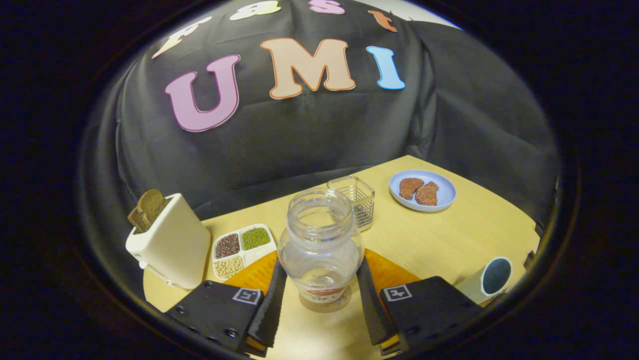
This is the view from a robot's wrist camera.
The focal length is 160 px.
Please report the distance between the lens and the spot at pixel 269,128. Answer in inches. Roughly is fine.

19 in

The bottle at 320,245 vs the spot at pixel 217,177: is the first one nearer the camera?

yep

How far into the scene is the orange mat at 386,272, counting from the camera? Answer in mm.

93 mm

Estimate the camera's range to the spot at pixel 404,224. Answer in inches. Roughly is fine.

12 in

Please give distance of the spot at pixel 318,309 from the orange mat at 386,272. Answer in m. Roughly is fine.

0.16 m

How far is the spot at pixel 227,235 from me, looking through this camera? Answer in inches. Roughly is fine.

12 in

